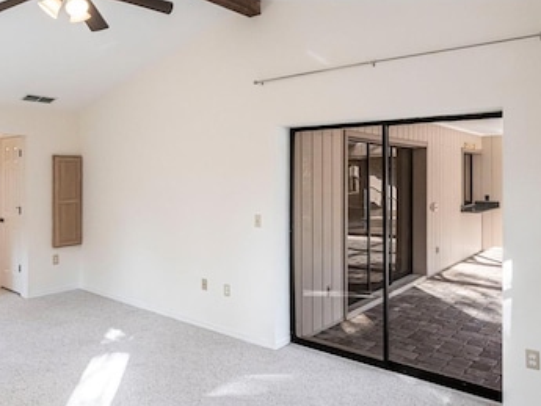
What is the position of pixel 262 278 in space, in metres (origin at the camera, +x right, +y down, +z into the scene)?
(-0.09, 0.69, 4.42)

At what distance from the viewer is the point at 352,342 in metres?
4.42

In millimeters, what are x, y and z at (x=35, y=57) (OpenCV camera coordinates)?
(-2307, -1427, 4394)

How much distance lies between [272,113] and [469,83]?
164cm

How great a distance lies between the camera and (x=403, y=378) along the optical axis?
12.5ft

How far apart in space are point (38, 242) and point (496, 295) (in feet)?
18.4

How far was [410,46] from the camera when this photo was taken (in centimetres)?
356

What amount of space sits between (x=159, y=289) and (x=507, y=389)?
137 inches

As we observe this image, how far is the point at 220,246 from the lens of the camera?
186 inches

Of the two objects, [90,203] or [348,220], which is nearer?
[348,220]

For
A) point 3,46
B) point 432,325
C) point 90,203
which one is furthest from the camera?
point 90,203

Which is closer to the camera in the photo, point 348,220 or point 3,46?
point 3,46

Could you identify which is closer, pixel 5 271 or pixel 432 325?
pixel 432 325

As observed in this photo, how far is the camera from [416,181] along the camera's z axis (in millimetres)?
6116

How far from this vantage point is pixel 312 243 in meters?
4.69

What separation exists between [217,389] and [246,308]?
113cm

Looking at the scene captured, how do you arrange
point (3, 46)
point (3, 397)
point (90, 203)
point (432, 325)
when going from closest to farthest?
point (3, 397)
point (3, 46)
point (432, 325)
point (90, 203)

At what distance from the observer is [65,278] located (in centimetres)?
617

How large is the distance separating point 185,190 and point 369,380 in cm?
254

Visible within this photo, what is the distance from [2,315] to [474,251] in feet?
20.6

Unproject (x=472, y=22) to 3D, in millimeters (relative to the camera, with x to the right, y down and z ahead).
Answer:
(1350, -1221, 3313)

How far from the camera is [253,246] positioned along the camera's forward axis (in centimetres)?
448

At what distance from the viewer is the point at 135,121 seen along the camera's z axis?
17.9ft
